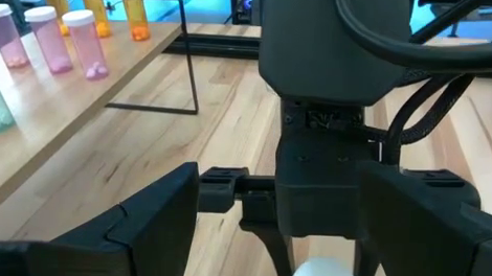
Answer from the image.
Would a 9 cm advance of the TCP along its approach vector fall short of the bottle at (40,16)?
Yes.
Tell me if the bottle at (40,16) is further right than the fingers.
No.
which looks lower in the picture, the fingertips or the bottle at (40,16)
The fingertips.
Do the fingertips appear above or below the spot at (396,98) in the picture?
Below.
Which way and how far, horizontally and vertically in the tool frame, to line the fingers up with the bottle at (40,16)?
Left by 20.2 cm and up by 3.7 cm.
